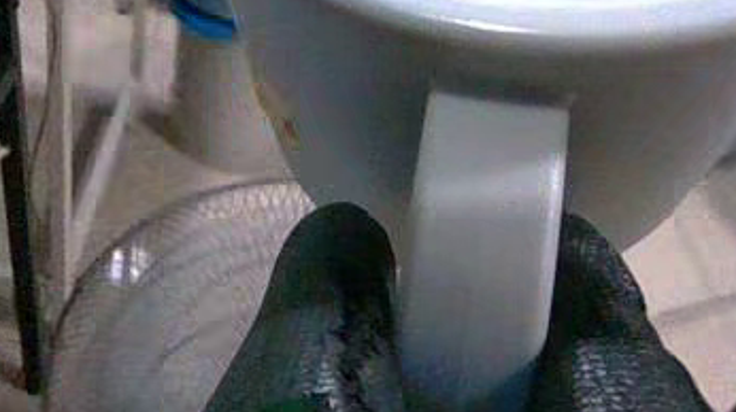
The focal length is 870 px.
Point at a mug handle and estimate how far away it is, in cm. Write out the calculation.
Position in the image: (483, 221)
Edge pixels: (403, 285), (550, 304)
Size in the image = √((550 - 403)² + (304 - 285)²) = 148 px
Physical size ≈ 1.2 cm
Depth = focal length · physical size / size in the image = 870 · 1.2 / 148 = 7.1 cm
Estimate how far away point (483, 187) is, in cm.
6.9
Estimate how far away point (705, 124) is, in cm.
8.1
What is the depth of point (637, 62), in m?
0.067
